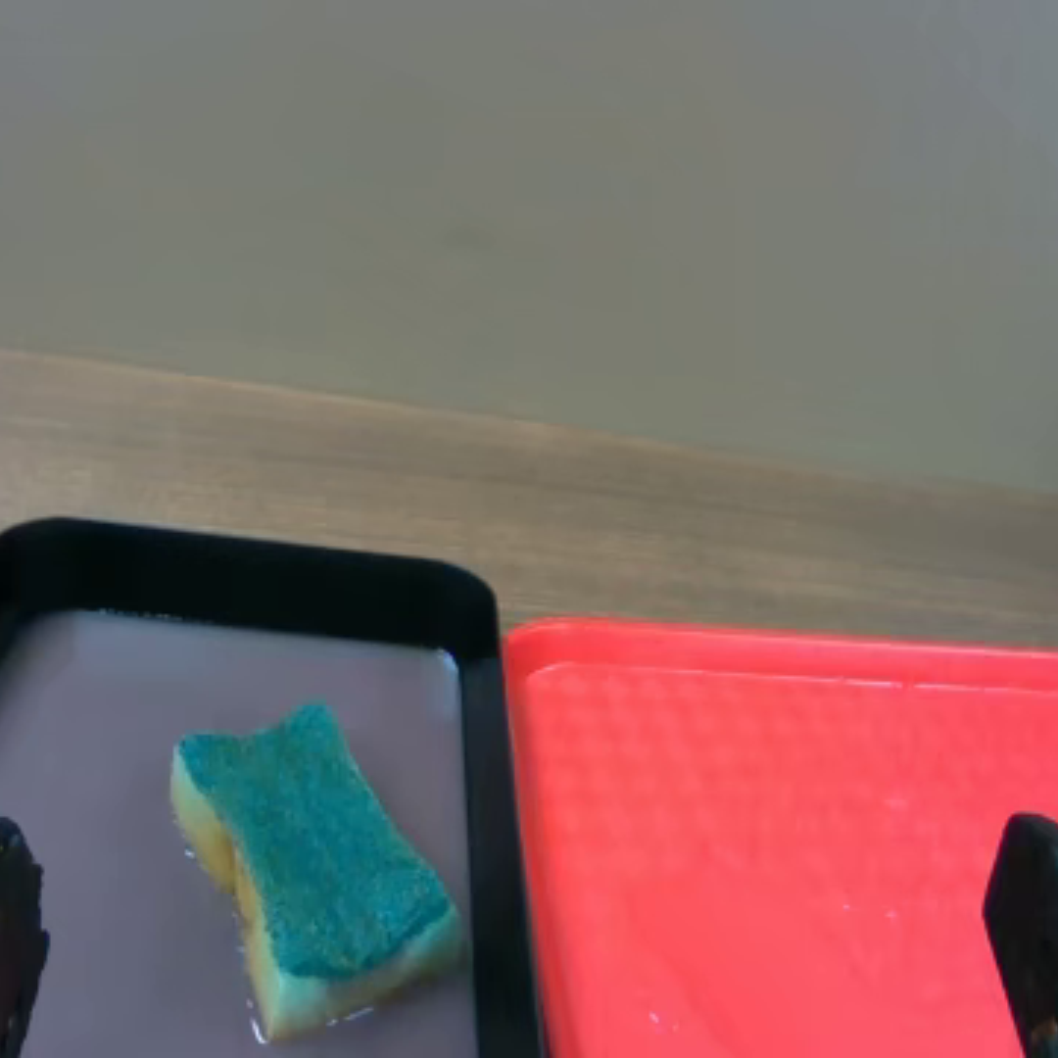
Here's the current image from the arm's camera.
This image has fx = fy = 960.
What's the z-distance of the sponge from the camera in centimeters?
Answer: 25.9
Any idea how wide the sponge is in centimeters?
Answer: 4.7
